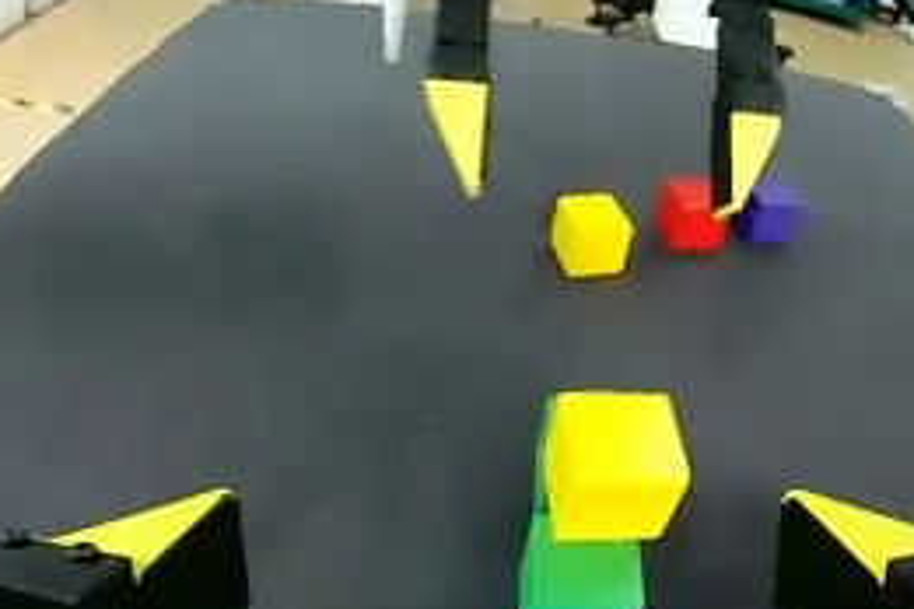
The green cube at (579, 603) doesn't move, so does the red cube at (691, 225) have to travel farther from the camera or closer to the camera to get to it?
Answer:
Closer.
Taking the purple cube at (775, 208) as the fixed target, in which direction, right or left, must the green cube at (579, 603) travel within the frame?
Answer:
Right.
For the purple cube at (775, 208) to end up at the yellow cube at (621, 470), does it shift right or left?
Answer:
Left.
Would the yellow cube at (621, 470) be narrow enough for fingers opened to 22 mm?
Answer:
No.
what sideways direction should the red cube at (691, 225) move in to be centred in the image horizontally?
Answer:
Left.
On screen, must the green cube at (579, 603) move down or up to reach the yellow cube at (621, 470)?
Answer:
Up.
To get to the red cube at (691, 225), does the green cube at (579, 603) need to travel up or down in the frame?
Answer:
Up.
How does the yellow cube at (621, 470) compare with the red cube at (691, 225) in distance from the camera? Answer farther or closer.
Answer:
Closer.
